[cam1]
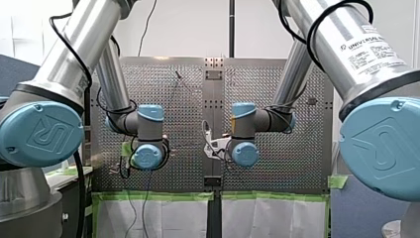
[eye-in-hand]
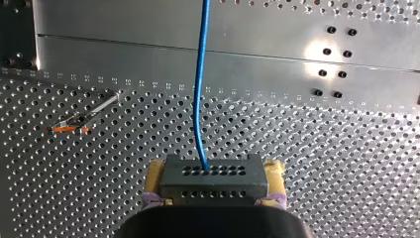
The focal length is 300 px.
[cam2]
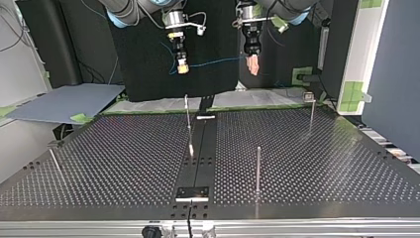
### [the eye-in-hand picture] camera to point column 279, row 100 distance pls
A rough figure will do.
46 cm.

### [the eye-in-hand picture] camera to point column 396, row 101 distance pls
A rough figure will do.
46 cm.

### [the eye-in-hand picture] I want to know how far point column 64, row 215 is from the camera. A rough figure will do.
51 cm.

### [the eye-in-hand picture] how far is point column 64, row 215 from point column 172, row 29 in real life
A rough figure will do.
36 cm.

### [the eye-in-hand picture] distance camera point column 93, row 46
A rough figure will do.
43 cm.

